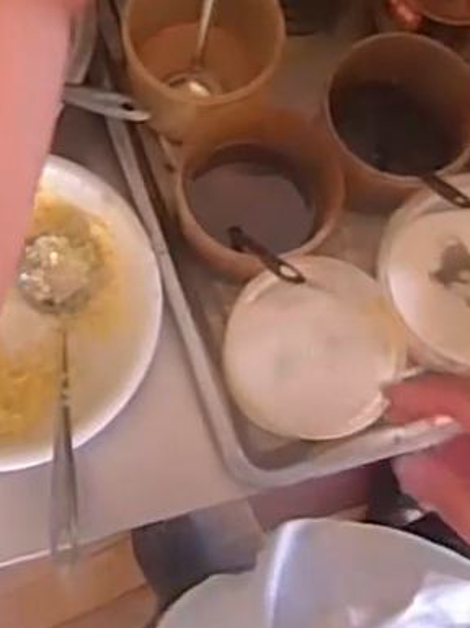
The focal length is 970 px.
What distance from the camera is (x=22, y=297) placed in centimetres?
79.1

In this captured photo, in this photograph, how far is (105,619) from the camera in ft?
4.983

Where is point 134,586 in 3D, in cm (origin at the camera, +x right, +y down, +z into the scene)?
(-15.4, 40.5, 152.6)

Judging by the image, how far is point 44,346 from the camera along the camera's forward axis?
799 millimetres

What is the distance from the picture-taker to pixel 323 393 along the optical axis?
797 millimetres

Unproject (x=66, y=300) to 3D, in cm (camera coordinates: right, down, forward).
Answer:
(-13.9, -1.1, 79.5)

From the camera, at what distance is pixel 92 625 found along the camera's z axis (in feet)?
4.948

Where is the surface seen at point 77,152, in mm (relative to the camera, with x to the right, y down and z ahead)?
(-137, -140, 826)

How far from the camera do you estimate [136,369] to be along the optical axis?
29.59 inches

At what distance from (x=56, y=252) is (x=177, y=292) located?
0.108 m

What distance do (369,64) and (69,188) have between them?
0.266m

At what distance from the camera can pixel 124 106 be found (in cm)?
72.8

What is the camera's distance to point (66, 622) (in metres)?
1.517

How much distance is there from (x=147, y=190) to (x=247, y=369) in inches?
6.66

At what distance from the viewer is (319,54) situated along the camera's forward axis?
92.4 cm

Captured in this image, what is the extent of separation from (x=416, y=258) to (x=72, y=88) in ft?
1.083

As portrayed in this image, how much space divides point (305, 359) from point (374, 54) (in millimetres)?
256
